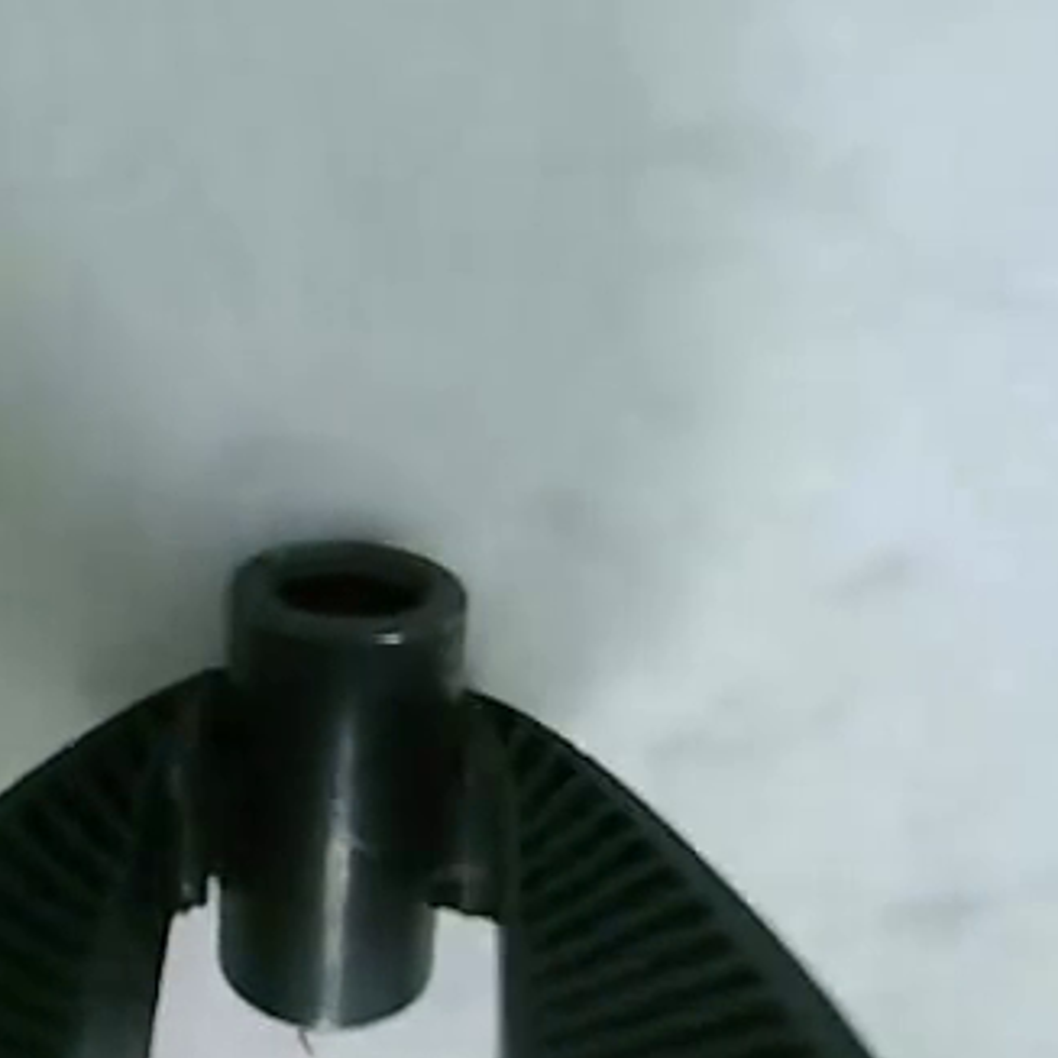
> Measured side to side, is the black sleeve larger than 10 mm? Yes or no?
Yes
> How long is the black sleeve, measured along its longest visible side? Report lengths in mm.
42
> What depth does the camera see the black sleeve at? Report lengths in mm.
118
